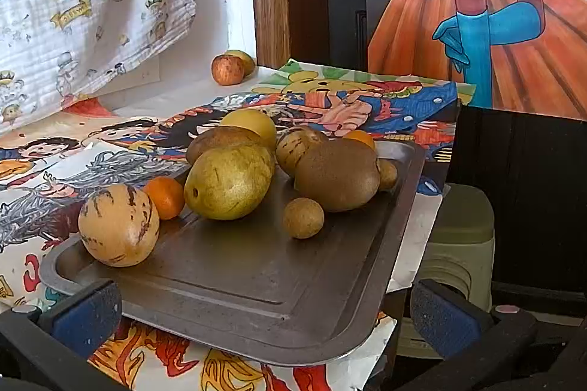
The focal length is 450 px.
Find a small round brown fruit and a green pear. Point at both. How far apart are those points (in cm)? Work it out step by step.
Small round brown fruit: at (302, 218), depth ≈ 28.4 cm
Green pear: at (229, 180), depth ≈ 30.1 cm
Gap in the image plane ≈ 5.4 cm
Depth gap = 30.1 - 28.4 = 1.7 cm
Distance = √(gap in the image plane² + depth gap²) = √(5.4² + 1.7²) = 5.7 cm
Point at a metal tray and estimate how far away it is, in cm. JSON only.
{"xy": [260, 302], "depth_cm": 23.4}
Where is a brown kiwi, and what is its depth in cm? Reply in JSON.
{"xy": [337, 176], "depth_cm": 30.6}
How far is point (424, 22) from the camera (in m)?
0.925
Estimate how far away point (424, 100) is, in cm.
52.9
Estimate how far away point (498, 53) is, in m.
0.869
